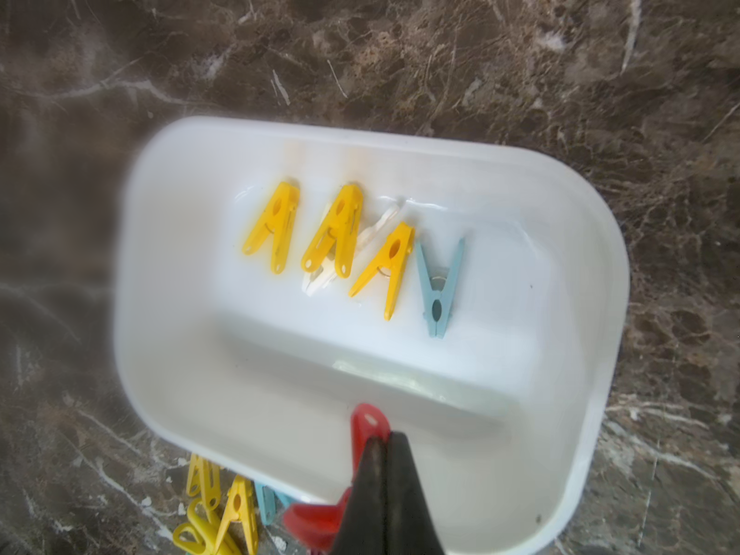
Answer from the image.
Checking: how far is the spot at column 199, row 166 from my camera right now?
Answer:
Approximately 19.1 cm.
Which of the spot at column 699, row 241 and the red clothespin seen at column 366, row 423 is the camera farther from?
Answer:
I'd go with the spot at column 699, row 241.
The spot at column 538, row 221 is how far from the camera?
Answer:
Around 14.8 cm.
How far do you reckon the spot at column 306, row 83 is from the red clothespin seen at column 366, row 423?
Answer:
Around 20.5 cm, point to point.
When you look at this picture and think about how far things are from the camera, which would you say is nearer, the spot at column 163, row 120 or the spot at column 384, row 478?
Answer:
That's the spot at column 384, row 478.
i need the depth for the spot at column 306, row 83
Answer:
I'd say 21.1 cm.
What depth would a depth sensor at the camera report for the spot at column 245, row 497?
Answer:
The depth is 23.4 cm.
